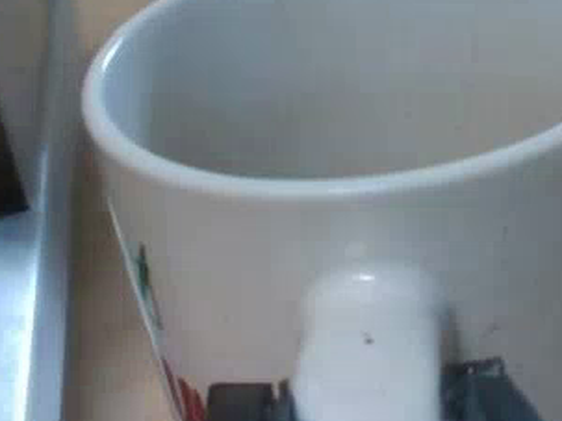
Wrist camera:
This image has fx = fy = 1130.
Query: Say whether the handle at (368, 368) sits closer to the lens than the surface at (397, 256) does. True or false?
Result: True
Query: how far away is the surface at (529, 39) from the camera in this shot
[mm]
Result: Approx. 192 mm
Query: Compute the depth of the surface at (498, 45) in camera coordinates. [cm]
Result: Approx. 19.7 cm
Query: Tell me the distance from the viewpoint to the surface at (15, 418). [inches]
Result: Approx. 10.6 in
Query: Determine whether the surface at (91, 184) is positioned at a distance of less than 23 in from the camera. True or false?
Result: True
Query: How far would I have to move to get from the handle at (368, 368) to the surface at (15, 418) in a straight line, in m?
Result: Approx. 0.172 m
